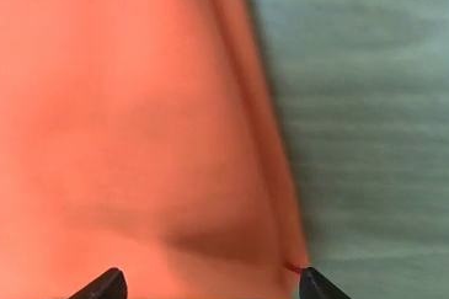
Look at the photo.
- the orange cloth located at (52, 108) lateral offset from the fingertips: left: 5.0 centimeters
